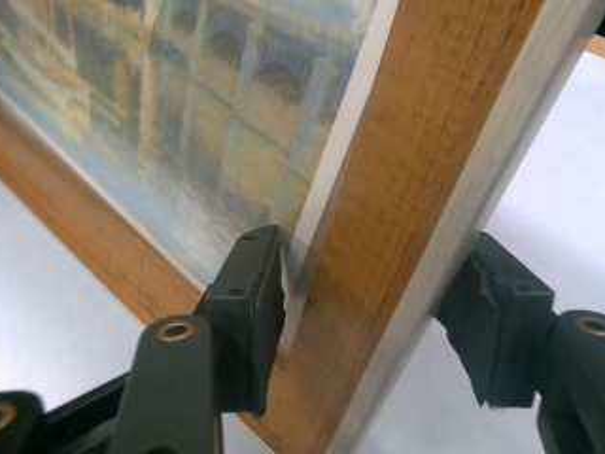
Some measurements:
Q: Is the spot at (326, 74) farther from the camera than the spot at (38, 180), or is it the other way around? Use a full sentence.
A: Depth comparison of the spot at (326, 74) and the spot at (38, 180): the farther is the spot at (38, 180).
Q: Find the real distance, not the image one, between the spot at (163, 137) and the spot at (382, 59). Report lengths in inches. A rough figure will do. Use a full sentence.
A: The segment joining the spot at (163, 137) and the spot at (382, 59) has a length of 3 inches.
Q: Does the spot at (163, 137) fall at a range of less than 10 inches from the camera? True or false?
A: true
Q: Given the spot at (375, 104) and the spot at (38, 59), return the one farther from the camera. Use a full sentence.
A: Comparing the spot at (375, 104) with the spot at (38, 59), the object at greater depth is the spot at (38, 59).
Q: Report the depth value at the spot at (375, 403). Report lengths in inches. A rough figure will do. Use a full sentence.
A: The estimated depth of the spot at (375, 403) from the camera is 4 inches.
Q: What is the depth value of the spot at (382, 59)? Report lengths in inches. A rough figure will do. Use a full sentence.
A: From the look of it, the spot at (382, 59) is 3 inches from the camera.
Q: Tell me how far it is between the spot at (38, 59) and the spot at (375, 104). Report lengths in inches. A rough figure will do. Use a full sentence.
A: The distance from the spot at (38, 59) to the spot at (375, 104) is 6 inches.
